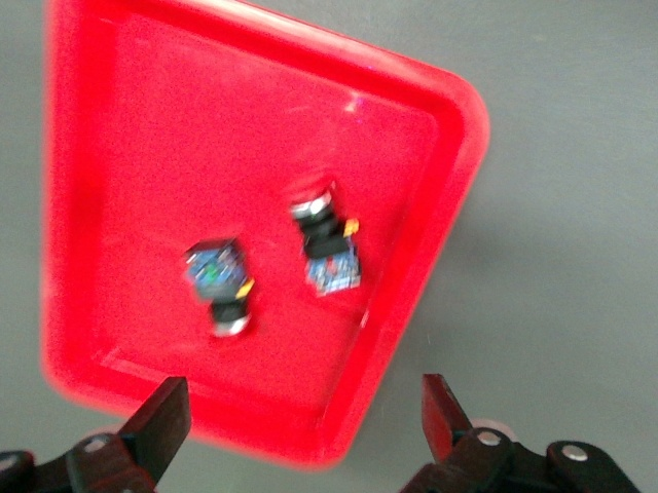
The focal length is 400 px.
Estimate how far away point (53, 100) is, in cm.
25.1
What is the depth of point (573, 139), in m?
0.254
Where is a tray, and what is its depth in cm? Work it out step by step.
Pixel: (154, 134)
Endpoints: (46, 167), (426, 282)
Size in the image = √((426 − 46)² + (282 − 167)²) = 397 px
Actual size ≈ 27.1 cm
Distance = focal length × actual size ÷ size in the image = 400 × 27.1 ÷ 397 = 27.3 cm
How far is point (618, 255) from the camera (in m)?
0.280
